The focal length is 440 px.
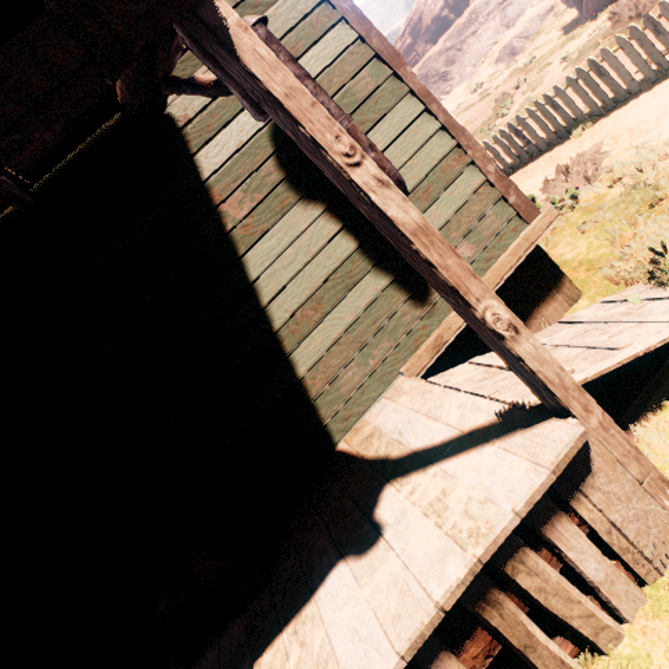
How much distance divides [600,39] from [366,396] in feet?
59.1

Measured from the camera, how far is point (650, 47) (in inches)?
303

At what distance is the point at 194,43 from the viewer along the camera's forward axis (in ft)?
6.24

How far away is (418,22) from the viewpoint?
44844 millimetres

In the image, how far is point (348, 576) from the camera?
247 cm

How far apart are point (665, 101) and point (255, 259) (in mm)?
7051

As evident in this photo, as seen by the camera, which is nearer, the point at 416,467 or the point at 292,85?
the point at 292,85

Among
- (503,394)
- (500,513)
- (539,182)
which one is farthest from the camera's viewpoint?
(539,182)

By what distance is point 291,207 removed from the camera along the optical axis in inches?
146

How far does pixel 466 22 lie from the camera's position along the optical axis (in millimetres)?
41027

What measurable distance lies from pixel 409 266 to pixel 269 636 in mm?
2922

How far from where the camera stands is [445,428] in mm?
2876

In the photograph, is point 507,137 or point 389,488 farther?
point 507,137

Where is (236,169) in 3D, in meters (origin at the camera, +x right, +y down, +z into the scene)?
(-0.83, -1.38, 3.58)

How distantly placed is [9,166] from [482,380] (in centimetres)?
334

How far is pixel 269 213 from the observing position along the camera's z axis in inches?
144

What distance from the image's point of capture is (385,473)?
9.75 feet

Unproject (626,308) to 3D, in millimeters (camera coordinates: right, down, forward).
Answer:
(2187, -211, 3526)

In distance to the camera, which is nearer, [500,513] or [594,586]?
[500,513]

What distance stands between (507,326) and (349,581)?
1.57 meters

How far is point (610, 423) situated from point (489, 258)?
2.24 meters

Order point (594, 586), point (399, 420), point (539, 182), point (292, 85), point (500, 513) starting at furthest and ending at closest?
point (539, 182) → point (399, 420) → point (594, 586) → point (500, 513) → point (292, 85)

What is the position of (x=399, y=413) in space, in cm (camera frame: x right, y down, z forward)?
(48, 60, 348)
